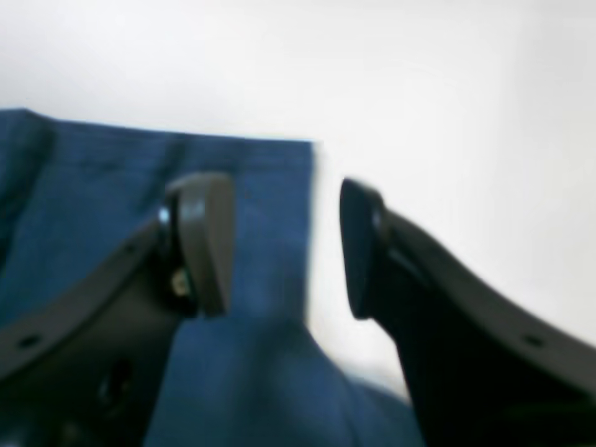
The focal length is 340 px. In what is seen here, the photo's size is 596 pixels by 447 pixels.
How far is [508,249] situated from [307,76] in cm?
14.7

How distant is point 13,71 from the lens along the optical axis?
0.495ft

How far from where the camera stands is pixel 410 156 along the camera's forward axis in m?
0.184

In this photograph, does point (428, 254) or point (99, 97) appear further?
point (99, 97)

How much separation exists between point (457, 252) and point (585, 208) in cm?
8.4

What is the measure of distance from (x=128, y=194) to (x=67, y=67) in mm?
68

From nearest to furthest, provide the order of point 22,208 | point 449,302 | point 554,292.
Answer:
point 449,302, point 22,208, point 554,292

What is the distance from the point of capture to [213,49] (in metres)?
0.165

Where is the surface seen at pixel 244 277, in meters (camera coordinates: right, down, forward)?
(-0.027, 0.028, 0.172)

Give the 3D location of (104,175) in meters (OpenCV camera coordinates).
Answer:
(-0.087, -0.022, 0.150)

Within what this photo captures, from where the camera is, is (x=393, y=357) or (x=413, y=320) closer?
(x=413, y=320)

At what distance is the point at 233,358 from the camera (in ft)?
0.563

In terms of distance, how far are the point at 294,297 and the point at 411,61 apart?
0.453ft

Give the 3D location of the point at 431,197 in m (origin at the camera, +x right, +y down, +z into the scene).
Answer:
(0.072, -0.014, 0.187)

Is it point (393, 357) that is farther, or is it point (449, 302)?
point (393, 357)

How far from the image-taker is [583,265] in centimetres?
20.5

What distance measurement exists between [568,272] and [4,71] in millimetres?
314

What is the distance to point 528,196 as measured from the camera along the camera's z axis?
197mm

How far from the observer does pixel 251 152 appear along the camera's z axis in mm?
170

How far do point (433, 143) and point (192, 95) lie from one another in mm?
127

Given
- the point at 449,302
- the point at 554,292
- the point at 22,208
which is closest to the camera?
the point at 449,302

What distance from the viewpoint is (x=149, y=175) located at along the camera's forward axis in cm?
15.2

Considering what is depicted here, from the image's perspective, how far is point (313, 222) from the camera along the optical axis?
177 mm
